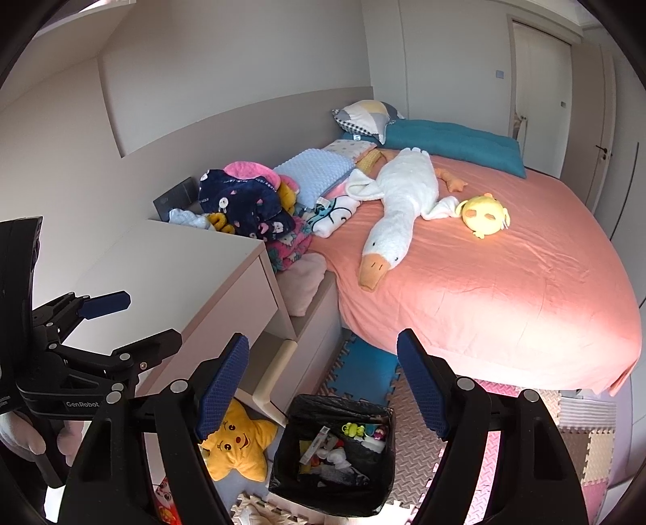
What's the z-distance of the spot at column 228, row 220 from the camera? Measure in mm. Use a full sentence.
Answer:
Relative to the camera, the spot at column 228, row 220 sits at a depth of 657 millimeters.
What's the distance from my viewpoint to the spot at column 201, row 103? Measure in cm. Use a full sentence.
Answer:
The distance from the camera to the spot at column 201, row 103 is 65.5 centimeters.
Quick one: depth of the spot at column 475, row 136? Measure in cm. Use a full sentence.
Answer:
The spot at column 475, row 136 sits 132.5 centimeters from the camera.
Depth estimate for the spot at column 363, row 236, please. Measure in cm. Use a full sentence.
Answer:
In this image, the depth of the spot at column 363, row 236 is roughly 84.7 centimeters.
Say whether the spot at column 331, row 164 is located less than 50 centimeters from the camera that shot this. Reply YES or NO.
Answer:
NO
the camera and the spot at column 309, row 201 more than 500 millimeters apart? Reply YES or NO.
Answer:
YES
